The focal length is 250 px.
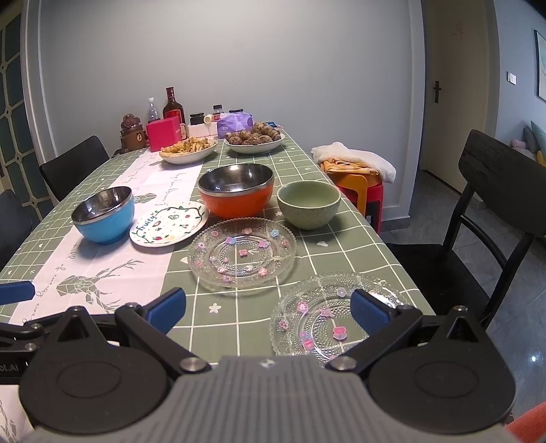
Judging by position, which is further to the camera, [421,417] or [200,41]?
[200,41]

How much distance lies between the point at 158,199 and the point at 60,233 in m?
0.27

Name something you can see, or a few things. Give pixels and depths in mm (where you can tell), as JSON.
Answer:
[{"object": "large glass plate", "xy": [242, 256]}, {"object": "green ceramic bowl", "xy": [309, 208]}, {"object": "blue steel-lined bowl", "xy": [104, 215], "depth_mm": 354}, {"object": "smaller glass plate", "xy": [328, 319]}, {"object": "orange steel-lined bowl", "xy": [236, 193], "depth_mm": 374}]

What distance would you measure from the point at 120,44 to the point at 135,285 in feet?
4.09

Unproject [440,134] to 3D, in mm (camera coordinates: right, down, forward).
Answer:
(1845, -1034, 2147)

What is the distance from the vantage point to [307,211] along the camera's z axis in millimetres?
355

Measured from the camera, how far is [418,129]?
1.28m

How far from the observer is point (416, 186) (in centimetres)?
220.9

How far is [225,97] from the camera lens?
43.09 inches

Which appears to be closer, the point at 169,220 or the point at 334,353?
the point at 334,353

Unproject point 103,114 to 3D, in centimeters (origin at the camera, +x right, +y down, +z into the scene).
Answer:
(-85.8, -59.9, 101.3)

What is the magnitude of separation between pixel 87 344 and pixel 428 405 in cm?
8.7

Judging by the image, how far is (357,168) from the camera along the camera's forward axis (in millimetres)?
1017

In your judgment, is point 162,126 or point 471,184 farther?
point 162,126

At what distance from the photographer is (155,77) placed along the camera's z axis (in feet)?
3.21

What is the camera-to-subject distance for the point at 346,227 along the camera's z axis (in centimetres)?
39.9

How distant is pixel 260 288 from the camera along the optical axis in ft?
1.00

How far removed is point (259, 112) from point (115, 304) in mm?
1119
